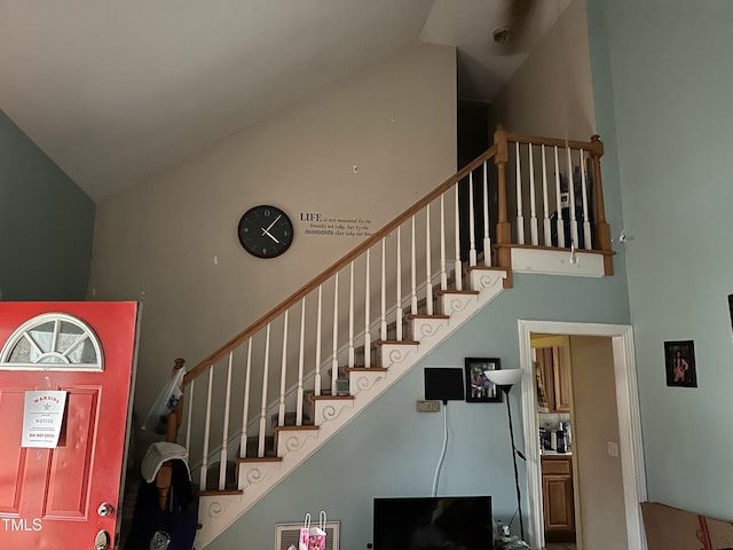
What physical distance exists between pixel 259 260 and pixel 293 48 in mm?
1787

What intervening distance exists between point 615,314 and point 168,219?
12.3ft

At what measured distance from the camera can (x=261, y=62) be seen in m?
4.10

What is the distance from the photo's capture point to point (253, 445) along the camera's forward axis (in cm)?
387

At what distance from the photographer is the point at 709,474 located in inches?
125

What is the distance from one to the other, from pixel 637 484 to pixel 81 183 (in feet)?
15.5

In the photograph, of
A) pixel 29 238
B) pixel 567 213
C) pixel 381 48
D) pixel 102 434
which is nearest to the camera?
pixel 102 434

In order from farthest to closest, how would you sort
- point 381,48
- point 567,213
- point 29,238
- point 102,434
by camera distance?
point 381,48 > point 567,213 > point 29,238 > point 102,434

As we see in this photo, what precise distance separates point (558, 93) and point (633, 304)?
216 centimetres

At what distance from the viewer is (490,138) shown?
6.67m

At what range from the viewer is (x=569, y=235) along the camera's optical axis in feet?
13.1

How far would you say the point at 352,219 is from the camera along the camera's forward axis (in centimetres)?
484

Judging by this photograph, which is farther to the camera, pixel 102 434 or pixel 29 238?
pixel 29 238

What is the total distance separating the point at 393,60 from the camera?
5223mm

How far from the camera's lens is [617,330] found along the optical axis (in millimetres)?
3893

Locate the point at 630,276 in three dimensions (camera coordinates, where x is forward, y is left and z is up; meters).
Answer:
(3.93, -2.00, -0.01)

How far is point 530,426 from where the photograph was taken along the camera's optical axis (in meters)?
3.58

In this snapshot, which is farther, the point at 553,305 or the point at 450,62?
the point at 450,62

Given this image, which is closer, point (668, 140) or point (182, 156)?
point (668, 140)

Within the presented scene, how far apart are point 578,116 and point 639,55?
651 millimetres

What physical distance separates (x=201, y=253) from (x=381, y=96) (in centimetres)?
233

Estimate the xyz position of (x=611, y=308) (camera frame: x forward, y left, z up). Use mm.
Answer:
(3904, -1843, -255)

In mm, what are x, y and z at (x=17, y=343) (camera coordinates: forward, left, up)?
(2580, 1737, -339)
